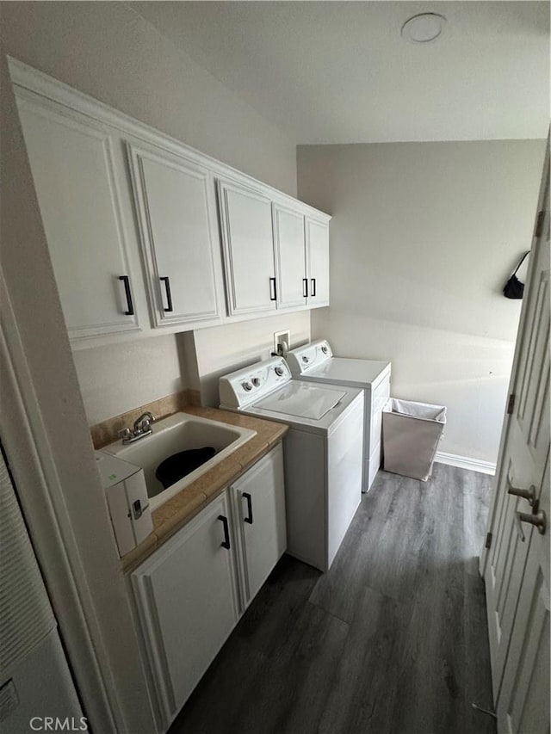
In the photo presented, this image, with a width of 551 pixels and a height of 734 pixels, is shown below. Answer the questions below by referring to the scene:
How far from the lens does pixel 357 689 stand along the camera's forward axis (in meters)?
1.24

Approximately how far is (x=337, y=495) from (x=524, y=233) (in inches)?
84.8

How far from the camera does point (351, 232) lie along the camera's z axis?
2.57m

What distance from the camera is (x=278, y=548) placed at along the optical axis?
169 cm

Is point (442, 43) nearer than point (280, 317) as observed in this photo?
Yes

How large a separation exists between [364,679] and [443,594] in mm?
612

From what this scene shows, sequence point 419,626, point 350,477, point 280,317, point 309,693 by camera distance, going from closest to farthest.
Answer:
point 309,693, point 419,626, point 350,477, point 280,317

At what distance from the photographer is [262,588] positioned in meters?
1.67

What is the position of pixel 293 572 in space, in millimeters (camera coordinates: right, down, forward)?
(101, 1179, 1742)

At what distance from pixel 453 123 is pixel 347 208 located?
84cm

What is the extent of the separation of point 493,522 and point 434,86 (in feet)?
7.36

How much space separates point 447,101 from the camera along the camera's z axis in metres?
1.67

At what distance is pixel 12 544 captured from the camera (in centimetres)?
49

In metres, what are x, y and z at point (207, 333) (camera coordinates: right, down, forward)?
(-0.40, -0.20, 1.80)

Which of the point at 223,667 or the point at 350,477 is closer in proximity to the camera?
the point at 223,667

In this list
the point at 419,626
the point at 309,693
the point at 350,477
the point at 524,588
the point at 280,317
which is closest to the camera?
the point at 524,588

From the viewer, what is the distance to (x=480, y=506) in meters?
2.21

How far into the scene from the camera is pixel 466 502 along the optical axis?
2.24 m

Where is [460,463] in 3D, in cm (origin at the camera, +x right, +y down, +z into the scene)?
(161, 84, 265)

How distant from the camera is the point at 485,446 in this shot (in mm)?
2525

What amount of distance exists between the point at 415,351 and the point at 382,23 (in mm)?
2014

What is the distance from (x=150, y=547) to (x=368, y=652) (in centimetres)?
117

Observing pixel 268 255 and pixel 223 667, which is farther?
pixel 268 255
